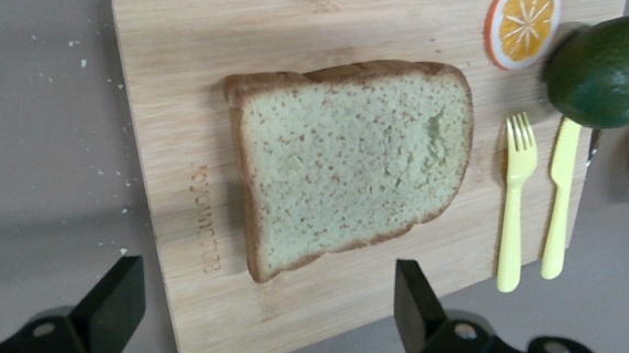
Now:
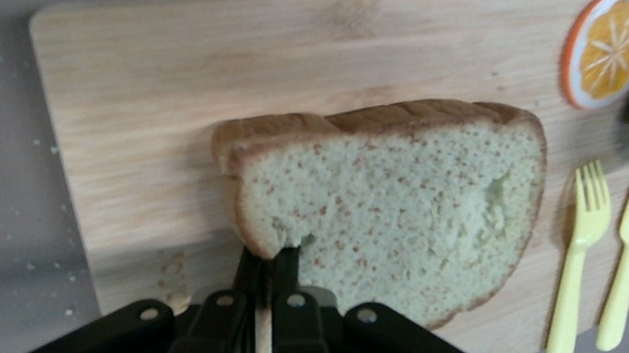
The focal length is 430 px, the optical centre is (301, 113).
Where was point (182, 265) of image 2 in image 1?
[206, 175]
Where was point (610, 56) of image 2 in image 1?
[523, 28]
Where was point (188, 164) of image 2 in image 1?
[211, 99]
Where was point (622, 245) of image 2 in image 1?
[555, 186]
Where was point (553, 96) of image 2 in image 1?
[481, 59]
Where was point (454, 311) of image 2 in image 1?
[411, 223]
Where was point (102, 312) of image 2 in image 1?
[151, 208]
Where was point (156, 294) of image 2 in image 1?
[188, 197]
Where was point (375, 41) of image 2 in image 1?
[341, 14]
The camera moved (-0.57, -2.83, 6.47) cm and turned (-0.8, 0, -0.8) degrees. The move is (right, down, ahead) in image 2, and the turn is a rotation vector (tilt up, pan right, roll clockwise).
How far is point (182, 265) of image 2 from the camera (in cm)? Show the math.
Match in image 1: (206, 175)
Lens distortion: small
Corrected for the turn = (206, 175) rotated by (0.8, 0, 0.8) degrees = (205, 168)
Parallax in y = 168 − 265 = -97 px
Pixels from centre = 168 − 113 = 55 px
Depth = (focal length × move down − pixels from centre × move ahead) / parallax = (430 × (-2.83) − 55 × 6.47) / (-97) = (-1216.9 − 355.85) / (-97) = -1572.75 / (-97) = 16.2 cm
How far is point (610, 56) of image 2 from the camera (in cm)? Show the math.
Match in image 1: (523, 28)
Lens distortion: small
Corrected for the turn = (523, 28) rotated by (0.8, 0, 0.8) degrees = (525, 25)
Parallax in x = 525 − 610 = -85 px
Pixels from centre = 525 − 301 = 224 px
Depth = (focal length × move right − pixels from centre × move ahead) / parallax = (430 × (-0.57) − 224 × 6.47) / (-85) = (-245.1 − 1449.28) / (-85) = -1694.38 / (-85) = 19.9 cm
